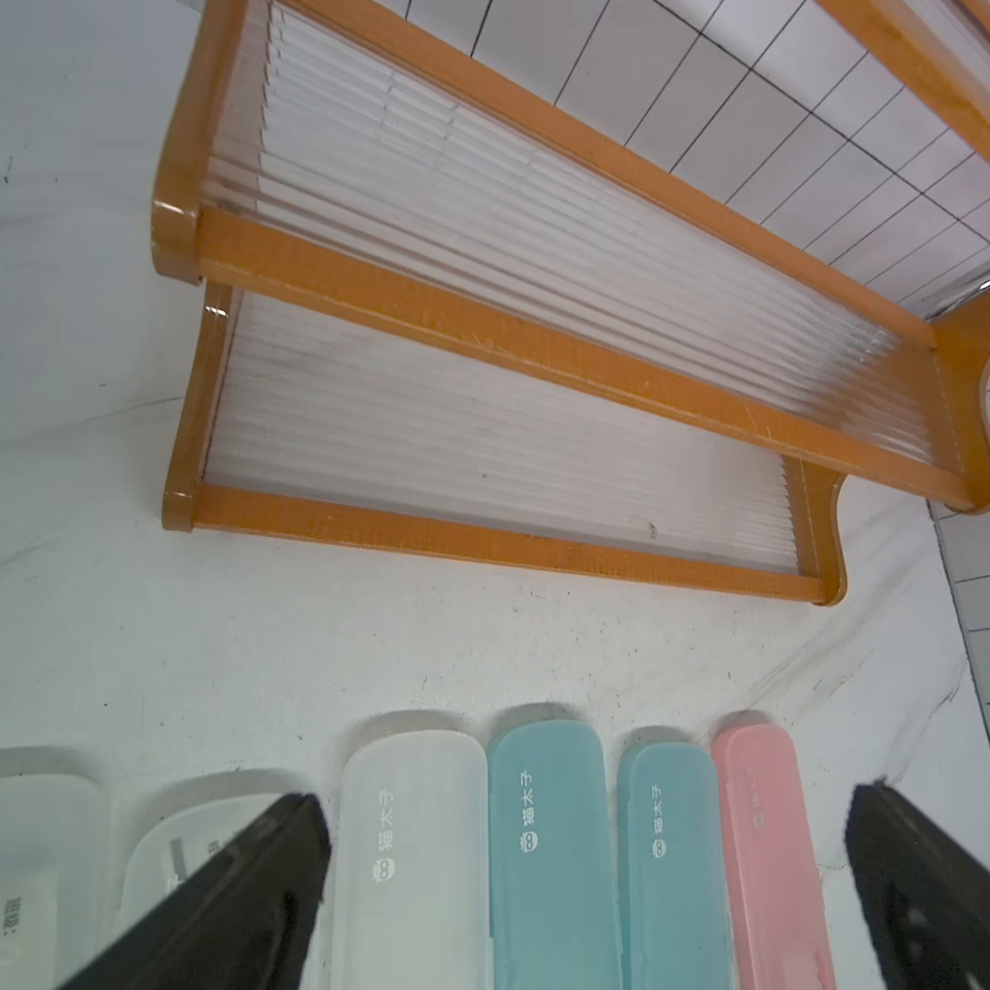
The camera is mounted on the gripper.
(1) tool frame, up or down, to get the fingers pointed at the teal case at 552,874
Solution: down
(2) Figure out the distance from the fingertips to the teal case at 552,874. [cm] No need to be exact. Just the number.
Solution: 27
